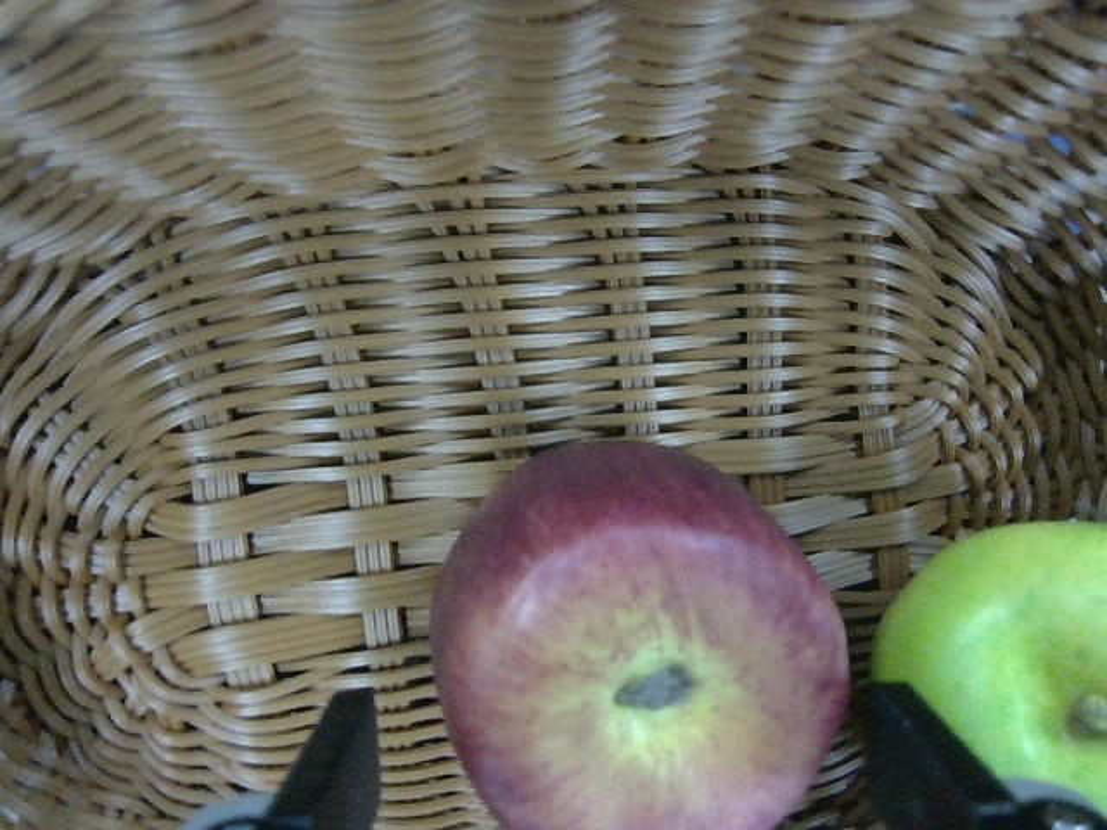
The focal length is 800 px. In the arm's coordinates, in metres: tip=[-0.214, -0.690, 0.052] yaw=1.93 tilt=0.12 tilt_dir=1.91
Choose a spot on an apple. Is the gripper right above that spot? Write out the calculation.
Apple: at (640, 638)
Where the gripper would land: (616, 704)
Offset right in the image ≈ -0.002 m
Offset up in the image ≈ 0.025 m
Image right, in the arm's axes = (cos(yaw), sin(yaw)) = (cos(1.93), sin(1.93)) = (-0.352, 0.936)
Image up, in the arm's axes = (-sin(yaw), cos(yaw)) = (-0.936, -0.352)
Move = offset right × image right + offset up × image up = -0.002 × (-0.352, 0.936) + 0.025 × (-0.936, -0.352) = (-0.023, -0.011) m
New position = tip + move = (-0.214, -0.690) + (-0.023, -0.011) = (-0.237, -0.701) m
Distance to move = √((-0.023)² + (-0.011)²) = 0.025 m
Lined up (within 0.02 m)? 0.025 ≥ 0.02, so no
